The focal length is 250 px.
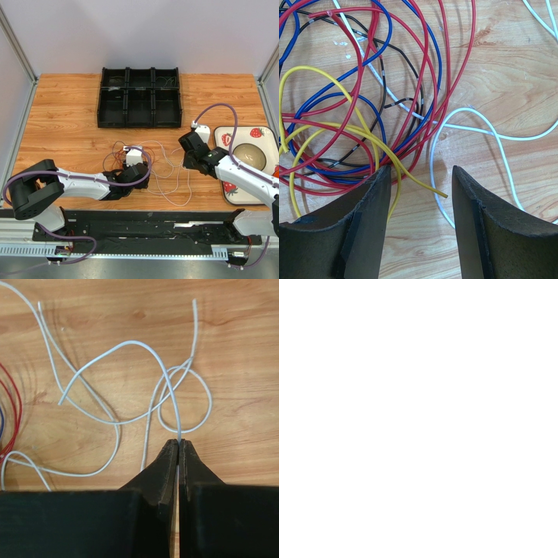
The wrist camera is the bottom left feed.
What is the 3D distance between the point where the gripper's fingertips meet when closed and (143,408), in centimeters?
7.0

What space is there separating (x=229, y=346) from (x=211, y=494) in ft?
0.576

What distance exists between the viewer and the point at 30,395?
230 millimetres

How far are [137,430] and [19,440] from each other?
108mm

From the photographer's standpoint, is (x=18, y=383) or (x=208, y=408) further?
(x=18, y=383)

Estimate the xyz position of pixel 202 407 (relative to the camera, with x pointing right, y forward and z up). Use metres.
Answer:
(0.052, 0.199, 0.009)

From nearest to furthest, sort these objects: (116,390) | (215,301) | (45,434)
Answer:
(215,301), (116,390), (45,434)

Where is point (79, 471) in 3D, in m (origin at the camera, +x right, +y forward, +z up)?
(-0.053, 0.237, -0.048)

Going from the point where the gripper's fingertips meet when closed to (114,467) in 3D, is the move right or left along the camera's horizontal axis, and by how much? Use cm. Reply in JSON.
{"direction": "left", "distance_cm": 4.4}

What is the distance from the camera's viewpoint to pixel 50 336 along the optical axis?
21.4 centimetres

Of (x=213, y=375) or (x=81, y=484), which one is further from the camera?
(x=81, y=484)

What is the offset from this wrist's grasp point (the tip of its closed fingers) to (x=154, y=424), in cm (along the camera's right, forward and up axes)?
(-0.9, 6.4, 1.1)

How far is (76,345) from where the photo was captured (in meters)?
0.211

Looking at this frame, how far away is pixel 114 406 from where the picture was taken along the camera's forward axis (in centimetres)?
21.6

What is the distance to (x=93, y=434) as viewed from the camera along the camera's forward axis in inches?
8.88

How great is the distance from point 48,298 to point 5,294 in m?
0.036

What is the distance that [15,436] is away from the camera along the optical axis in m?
0.241

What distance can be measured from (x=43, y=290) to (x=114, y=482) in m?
0.168

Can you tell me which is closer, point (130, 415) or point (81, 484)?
point (130, 415)

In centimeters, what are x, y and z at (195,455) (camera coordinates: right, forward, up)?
(2.6, 11.1, -1.7)

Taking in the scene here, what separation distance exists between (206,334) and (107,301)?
0.267ft

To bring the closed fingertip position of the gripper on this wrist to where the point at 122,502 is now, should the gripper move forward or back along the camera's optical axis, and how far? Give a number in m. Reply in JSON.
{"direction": "back", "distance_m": 0.113}

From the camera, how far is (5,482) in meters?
0.256

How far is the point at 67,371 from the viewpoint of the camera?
8.59 inches

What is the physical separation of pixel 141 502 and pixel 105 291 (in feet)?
0.635

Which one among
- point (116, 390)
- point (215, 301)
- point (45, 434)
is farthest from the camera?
point (45, 434)

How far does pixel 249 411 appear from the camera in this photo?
19.1cm
